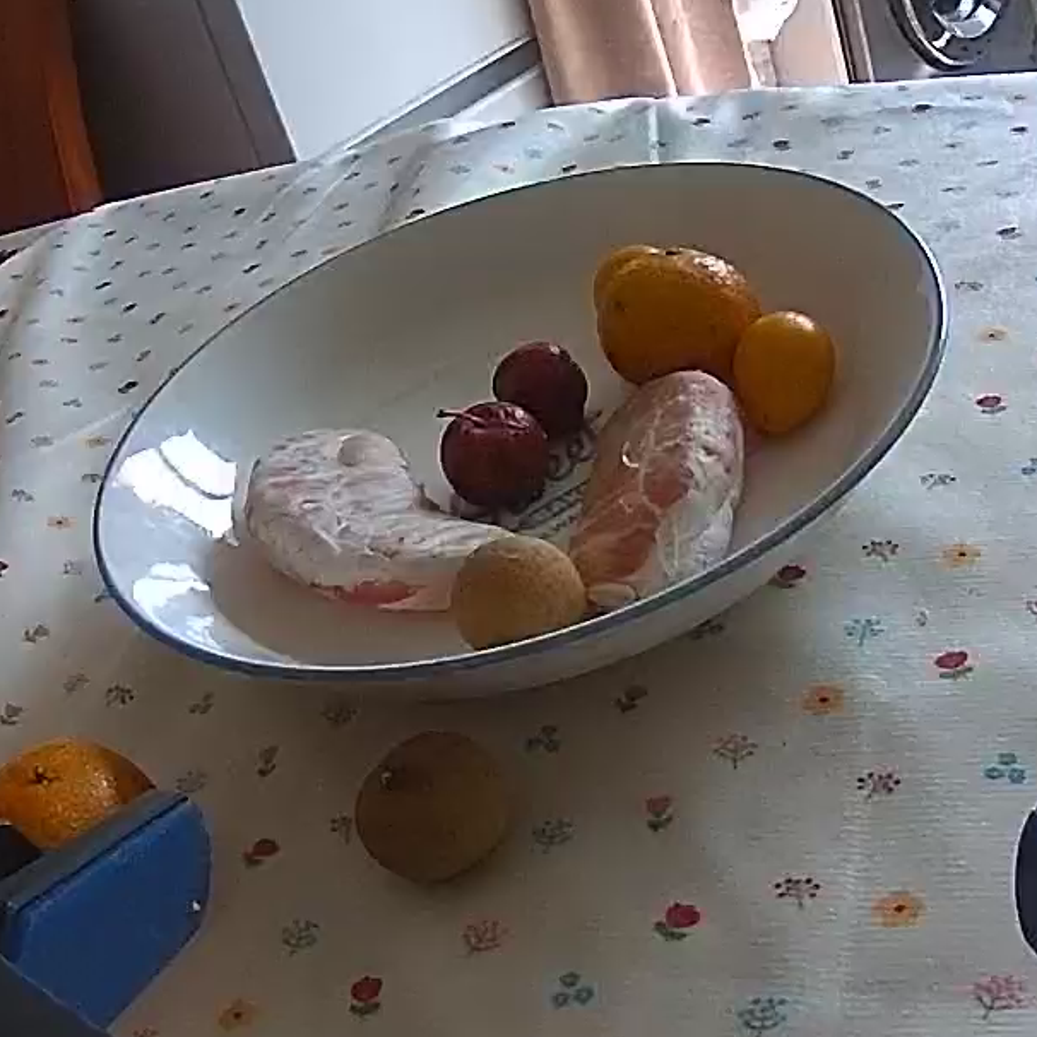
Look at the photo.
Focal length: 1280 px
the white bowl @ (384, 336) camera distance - 36.7 centimeters
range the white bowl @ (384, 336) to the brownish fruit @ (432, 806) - 18.3 centimeters
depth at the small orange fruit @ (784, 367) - 29.3 centimeters
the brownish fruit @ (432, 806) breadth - 2.5 centimeters
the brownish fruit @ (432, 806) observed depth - 21.8 centimeters
